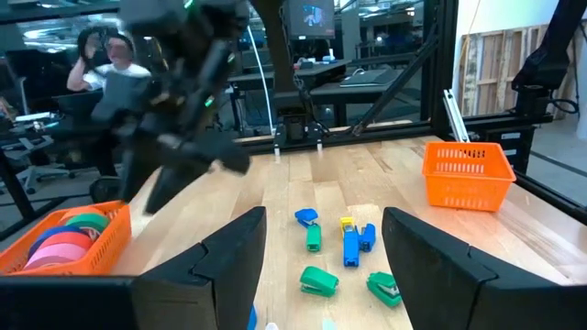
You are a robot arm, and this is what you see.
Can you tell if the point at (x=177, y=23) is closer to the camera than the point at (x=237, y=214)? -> yes
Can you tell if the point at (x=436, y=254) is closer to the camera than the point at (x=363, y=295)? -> yes
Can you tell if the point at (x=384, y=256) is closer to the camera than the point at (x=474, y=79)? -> yes
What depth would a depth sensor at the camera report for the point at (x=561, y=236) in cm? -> about 35.9 cm
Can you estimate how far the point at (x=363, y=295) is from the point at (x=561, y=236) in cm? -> about 26.2 cm
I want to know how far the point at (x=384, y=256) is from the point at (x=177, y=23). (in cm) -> about 33.9 cm
